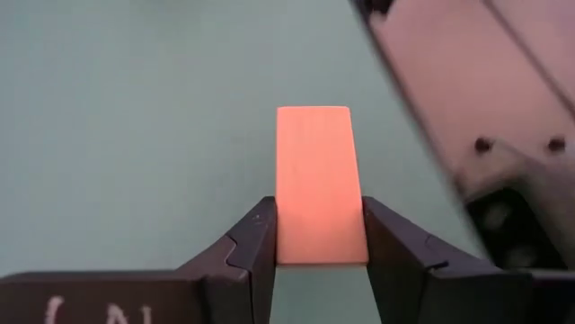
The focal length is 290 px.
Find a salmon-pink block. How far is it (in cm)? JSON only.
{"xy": [318, 193], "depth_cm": 9.8}
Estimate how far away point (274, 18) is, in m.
0.201
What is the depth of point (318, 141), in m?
0.108
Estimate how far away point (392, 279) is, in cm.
7.6
